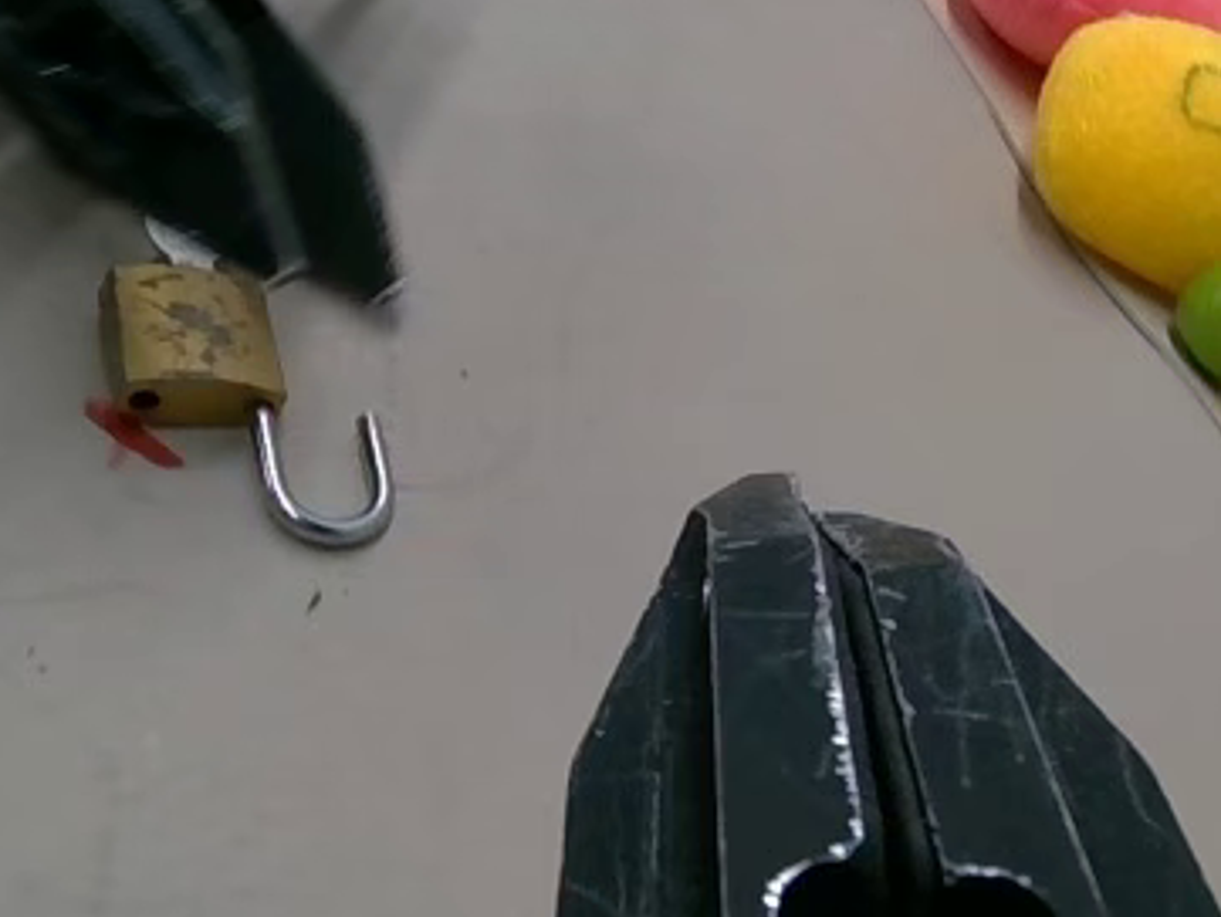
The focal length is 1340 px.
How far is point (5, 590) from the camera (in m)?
0.17
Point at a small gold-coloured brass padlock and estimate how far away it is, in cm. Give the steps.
Pixel: (191, 336)
Edge pixels: (103, 346), (275, 346)
Size in pixels = 275 - 103 = 172 px
True size ≈ 2.5 cm
Distance = focal length * true size / size in pixels = 1340 * 2.5 / 172 = 19.5 cm
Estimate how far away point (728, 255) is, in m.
0.28
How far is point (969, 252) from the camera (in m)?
0.31
